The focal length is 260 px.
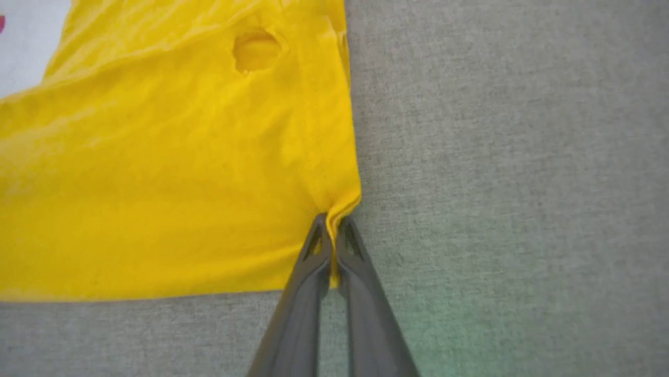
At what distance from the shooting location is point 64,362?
95 millimetres

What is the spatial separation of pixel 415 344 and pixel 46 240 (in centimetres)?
15.1

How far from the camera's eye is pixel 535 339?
0.09 metres

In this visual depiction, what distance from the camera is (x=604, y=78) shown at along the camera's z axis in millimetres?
102

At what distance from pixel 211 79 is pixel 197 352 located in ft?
0.34

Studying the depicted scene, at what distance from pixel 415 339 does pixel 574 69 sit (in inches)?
4.97

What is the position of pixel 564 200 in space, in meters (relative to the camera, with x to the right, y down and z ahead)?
(0.087, 0.005, 0.094)

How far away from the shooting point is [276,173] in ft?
0.31

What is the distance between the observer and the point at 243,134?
0.10 metres

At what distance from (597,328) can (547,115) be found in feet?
0.27

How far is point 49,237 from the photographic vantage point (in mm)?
100

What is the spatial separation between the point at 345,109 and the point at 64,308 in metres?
0.14

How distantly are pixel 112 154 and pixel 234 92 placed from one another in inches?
2.16

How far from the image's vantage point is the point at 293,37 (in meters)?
0.10

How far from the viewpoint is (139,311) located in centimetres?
9.6

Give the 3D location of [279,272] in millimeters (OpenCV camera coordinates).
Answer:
(-19, 31, 93)

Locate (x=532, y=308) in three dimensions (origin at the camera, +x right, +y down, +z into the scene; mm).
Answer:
(71, 43, 89)

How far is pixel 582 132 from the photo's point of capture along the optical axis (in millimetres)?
98
